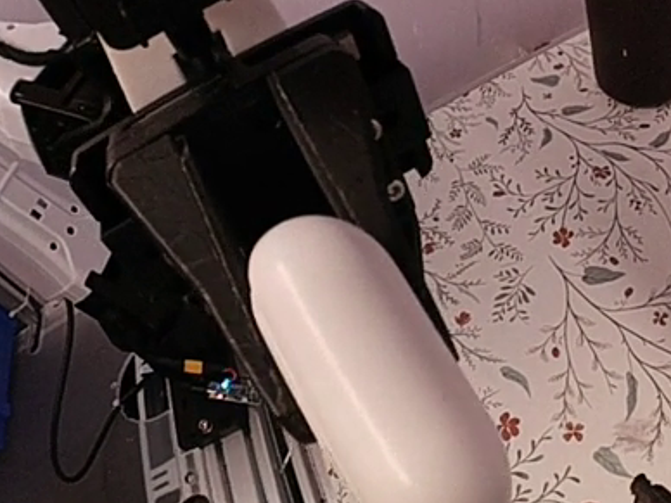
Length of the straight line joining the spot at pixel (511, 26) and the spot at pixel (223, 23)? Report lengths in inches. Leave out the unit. 23.1
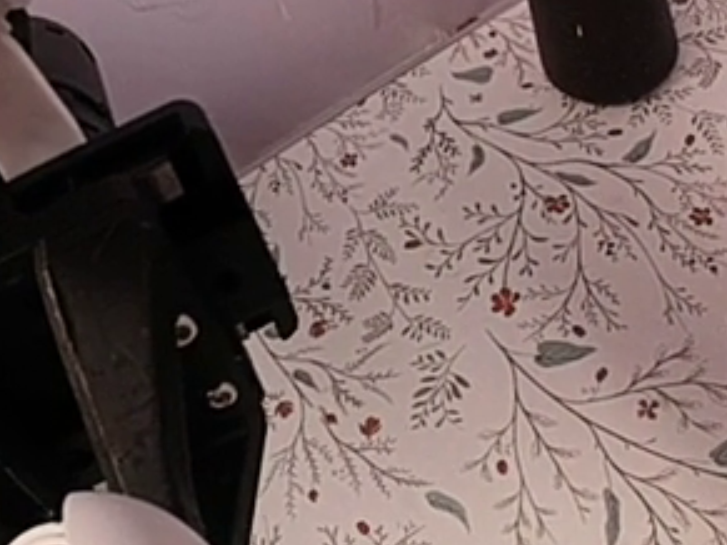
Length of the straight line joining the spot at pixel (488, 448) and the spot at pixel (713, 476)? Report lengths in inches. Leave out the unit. 4.6
